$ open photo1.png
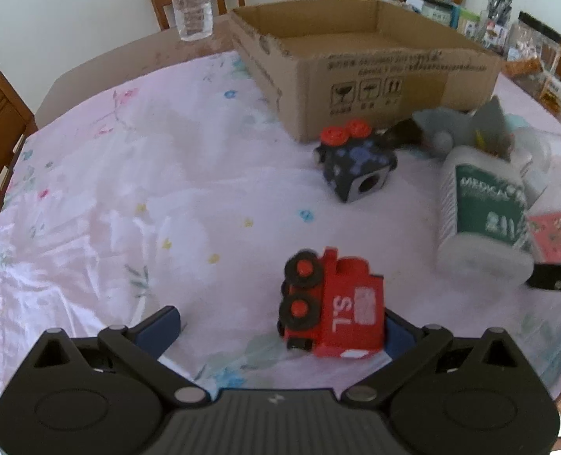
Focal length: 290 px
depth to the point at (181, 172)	8.2 inches.
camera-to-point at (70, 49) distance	31.1 inches.
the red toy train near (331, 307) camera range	4.8 inches.
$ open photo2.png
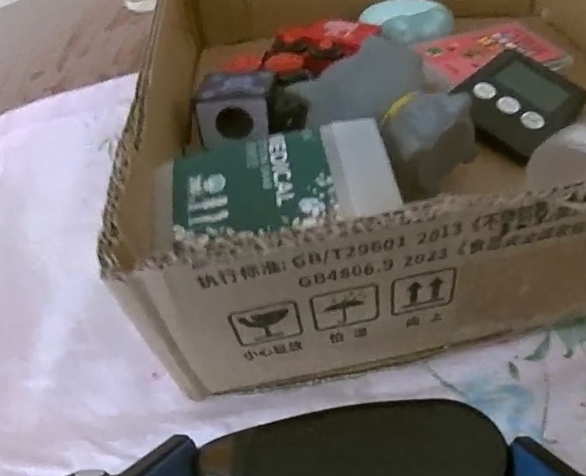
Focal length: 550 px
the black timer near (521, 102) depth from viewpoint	9.4 inches.
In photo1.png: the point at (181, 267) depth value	6.4 inches.
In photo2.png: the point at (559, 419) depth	6.6 inches.
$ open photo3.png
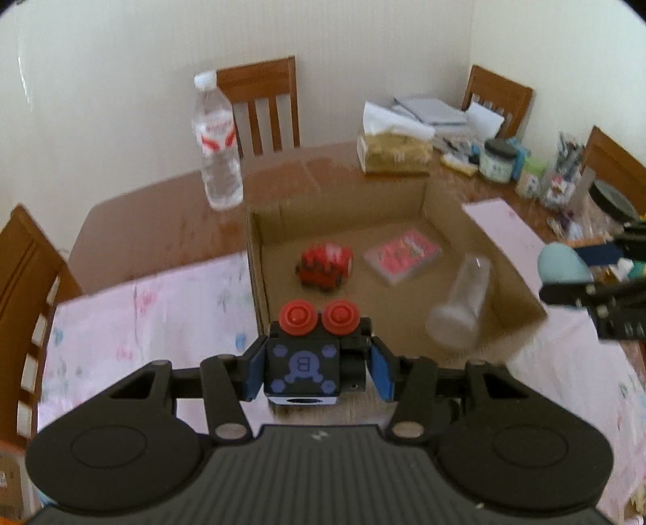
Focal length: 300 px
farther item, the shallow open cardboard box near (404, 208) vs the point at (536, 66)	The point at (536, 66).
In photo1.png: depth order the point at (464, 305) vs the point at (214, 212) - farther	The point at (214, 212).
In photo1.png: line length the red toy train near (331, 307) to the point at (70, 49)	53.1 inches.
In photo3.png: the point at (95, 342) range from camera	11.3 inches.
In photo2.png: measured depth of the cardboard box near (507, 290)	6.4 inches.
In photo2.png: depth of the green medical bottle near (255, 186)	7.0 inches.
